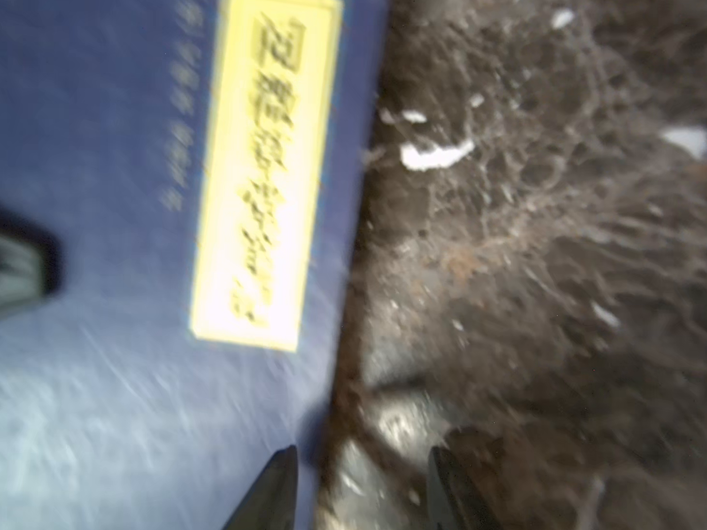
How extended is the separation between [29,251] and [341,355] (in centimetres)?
8.9

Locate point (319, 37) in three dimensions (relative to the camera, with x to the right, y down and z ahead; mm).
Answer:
(-9, -55, 88)

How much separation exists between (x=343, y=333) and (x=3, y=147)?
10.4 cm

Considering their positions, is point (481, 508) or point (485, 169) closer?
point (481, 508)

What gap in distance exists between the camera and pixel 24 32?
0.087 meters

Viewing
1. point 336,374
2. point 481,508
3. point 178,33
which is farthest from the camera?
point 336,374

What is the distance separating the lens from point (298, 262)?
97mm

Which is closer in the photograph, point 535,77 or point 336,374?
point 535,77

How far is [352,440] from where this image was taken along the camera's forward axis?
0.357 feet

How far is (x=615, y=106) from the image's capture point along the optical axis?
0.262 ft

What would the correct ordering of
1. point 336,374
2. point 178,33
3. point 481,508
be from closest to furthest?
1. point 481,508
2. point 178,33
3. point 336,374

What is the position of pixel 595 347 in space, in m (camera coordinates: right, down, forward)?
(0.060, 0.019, 0.079)

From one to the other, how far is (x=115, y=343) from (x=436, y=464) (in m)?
0.093

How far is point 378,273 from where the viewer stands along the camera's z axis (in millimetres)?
106

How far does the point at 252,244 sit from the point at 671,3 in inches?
4.52

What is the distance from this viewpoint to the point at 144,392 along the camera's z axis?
9.5cm

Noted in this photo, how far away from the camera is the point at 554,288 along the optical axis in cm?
8.4

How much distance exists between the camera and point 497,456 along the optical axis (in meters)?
0.088

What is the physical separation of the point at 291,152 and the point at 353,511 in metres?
0.109

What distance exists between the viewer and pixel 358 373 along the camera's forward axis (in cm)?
10.9

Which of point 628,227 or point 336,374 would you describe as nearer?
point 628,227

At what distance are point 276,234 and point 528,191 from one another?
0.070m

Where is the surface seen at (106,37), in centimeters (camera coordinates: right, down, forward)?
(-6.3, -5.5, 8.8)
